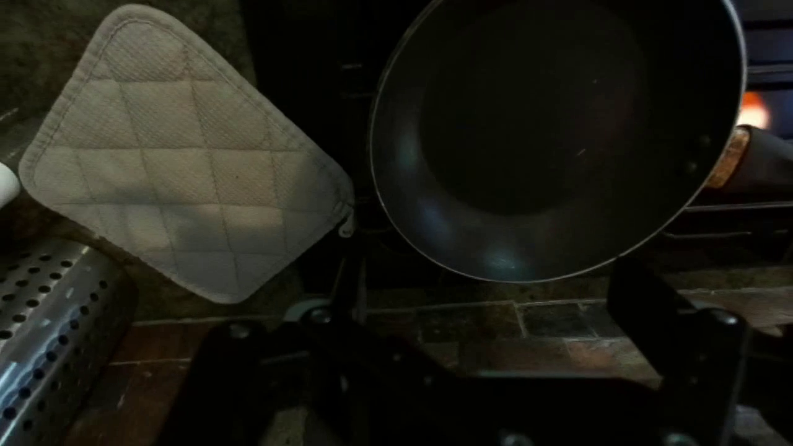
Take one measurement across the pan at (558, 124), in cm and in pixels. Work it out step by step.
Actual span: about 19.7 cm
Edge pixels: (368, 141), (728, 141)
Apparent span = 728 - 368 = 360 px
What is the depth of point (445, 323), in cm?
43.9
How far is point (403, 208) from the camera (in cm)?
28.1
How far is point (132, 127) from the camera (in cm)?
32.8
